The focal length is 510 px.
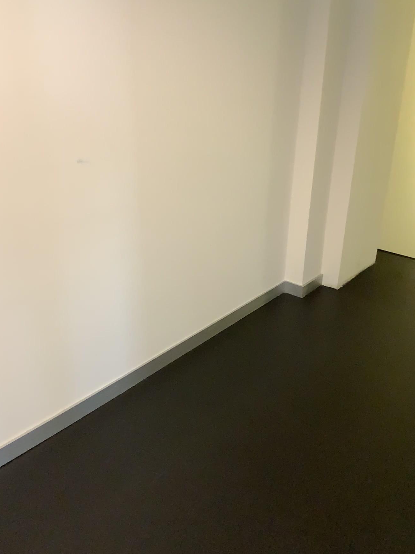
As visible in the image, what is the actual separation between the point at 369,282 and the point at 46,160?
247cm

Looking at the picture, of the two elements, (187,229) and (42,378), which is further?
(187,229)

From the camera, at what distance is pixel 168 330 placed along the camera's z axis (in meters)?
2.49

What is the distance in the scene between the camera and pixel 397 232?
14.4 ft

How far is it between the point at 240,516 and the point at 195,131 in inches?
61.2

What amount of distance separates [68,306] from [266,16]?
163cm

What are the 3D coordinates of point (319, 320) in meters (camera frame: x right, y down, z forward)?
(0.65, 0.25, 2.97)

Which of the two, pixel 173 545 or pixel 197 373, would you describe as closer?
pixel 173 545

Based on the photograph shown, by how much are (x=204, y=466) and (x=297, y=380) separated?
0.71 metres

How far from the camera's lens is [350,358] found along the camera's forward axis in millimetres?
2608

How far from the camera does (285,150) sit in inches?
112

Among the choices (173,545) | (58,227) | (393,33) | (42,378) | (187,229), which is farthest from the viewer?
(393,33)

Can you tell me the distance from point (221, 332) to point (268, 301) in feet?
1.59

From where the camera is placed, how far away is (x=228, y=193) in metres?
2.57

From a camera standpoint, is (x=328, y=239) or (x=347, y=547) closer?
(x=347, y=547)

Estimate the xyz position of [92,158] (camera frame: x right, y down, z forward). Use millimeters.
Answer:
(-423, -437, 1865)

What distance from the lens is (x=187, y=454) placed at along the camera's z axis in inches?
78.1

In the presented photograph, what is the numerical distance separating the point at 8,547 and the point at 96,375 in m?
0.75

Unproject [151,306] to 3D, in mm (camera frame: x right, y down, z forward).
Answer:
(-257, 135, 2355)

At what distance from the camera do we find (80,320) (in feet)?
6.69

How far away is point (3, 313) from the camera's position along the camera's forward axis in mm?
1762

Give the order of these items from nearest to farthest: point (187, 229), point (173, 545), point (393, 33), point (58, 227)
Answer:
point (173, 545)
point (58, 227)
point (187, 229)
point (393, 33)

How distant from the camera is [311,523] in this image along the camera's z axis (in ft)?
5.60
